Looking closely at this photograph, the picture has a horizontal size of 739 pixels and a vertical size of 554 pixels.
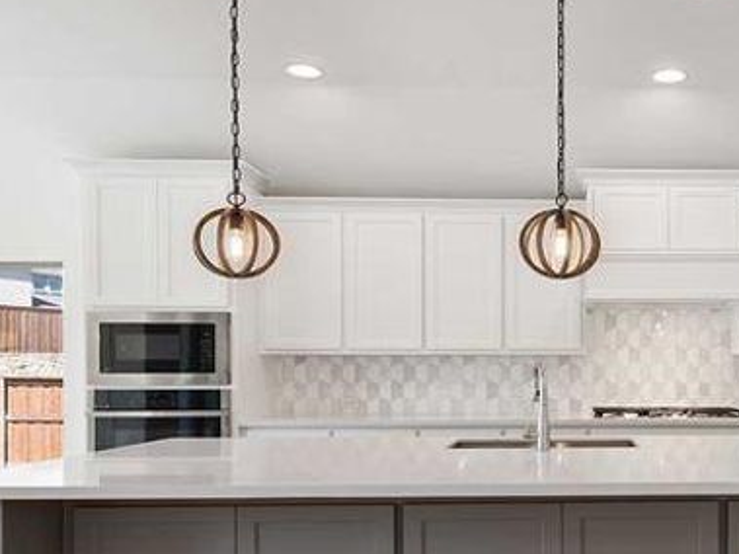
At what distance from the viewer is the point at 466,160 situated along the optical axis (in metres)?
6.69

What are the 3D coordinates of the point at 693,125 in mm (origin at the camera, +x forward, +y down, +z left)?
(6002, -957, -2030)

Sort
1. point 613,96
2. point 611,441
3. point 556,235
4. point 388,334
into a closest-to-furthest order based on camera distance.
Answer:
point 556,235 < point 611,441 < point 613,96 < point 388,334

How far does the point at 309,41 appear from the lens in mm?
5330

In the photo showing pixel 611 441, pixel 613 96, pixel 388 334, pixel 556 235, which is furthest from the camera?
pixel 388 334

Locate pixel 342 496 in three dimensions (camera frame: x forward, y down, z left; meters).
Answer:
(2.86, 0.63, 0.07)

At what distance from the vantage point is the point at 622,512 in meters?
3.18

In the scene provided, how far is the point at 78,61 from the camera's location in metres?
5.88

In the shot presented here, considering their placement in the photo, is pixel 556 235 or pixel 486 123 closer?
pixel 556 235

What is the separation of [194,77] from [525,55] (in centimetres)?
191

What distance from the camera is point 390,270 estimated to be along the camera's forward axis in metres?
6.86

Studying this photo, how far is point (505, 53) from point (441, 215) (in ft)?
5.89

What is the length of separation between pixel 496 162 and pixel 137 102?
221cm

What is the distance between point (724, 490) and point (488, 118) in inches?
155

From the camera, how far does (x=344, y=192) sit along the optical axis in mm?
7185

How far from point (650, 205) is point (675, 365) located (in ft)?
3.94

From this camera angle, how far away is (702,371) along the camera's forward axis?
22.0 ft

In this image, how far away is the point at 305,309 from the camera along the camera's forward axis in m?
6.93

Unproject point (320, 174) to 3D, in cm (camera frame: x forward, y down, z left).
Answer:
(704, -68, 28)

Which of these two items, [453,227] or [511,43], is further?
[453,227]

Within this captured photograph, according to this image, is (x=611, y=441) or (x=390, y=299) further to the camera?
(x=390, y=299)

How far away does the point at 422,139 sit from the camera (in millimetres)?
6540

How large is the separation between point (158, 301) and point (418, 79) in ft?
7.17
